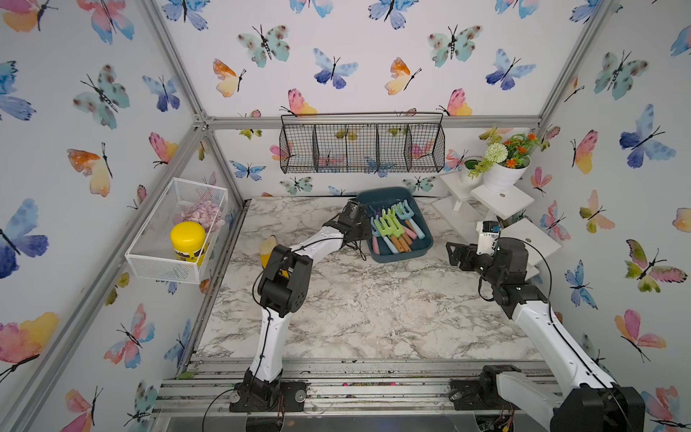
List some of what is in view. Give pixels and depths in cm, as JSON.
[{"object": "small white pot", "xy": [467, 163], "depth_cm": 104.2}, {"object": "yellow lidded jar", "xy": [188, 237], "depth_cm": 64.5}, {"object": "pink items bag", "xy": [208, 214], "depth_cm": 70.5}, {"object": "white flower pot", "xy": [501, 178], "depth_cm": 89.4}, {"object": "artificial flowers", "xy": [515, 152], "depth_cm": 84.3}]
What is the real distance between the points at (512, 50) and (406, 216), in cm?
64.0
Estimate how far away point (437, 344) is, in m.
0.850
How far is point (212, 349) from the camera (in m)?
0.840
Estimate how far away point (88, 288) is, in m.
0.534
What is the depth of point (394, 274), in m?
1.007
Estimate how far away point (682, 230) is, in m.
0.546
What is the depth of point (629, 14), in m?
0.702
